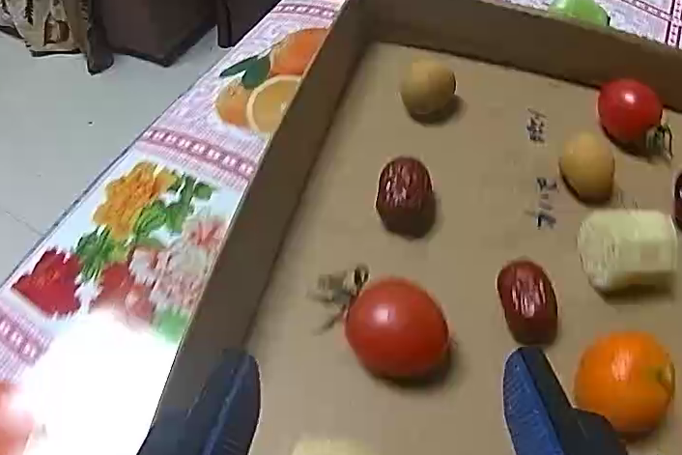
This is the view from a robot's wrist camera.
Q1. Quick check: is the tomato near (396, 326) less than 2.3 cm wide? Answer yes or no.
A1. no

Q2. Direction check: does moving the tomato near (396, 326) to the small tan round fruit near (583, 156) mean going left or right in the image?
A2. right

Q3. which way does the tomato near (396, 326) move in the image to get to the small tan round fruit near (583, 156), up or down?
A3. up

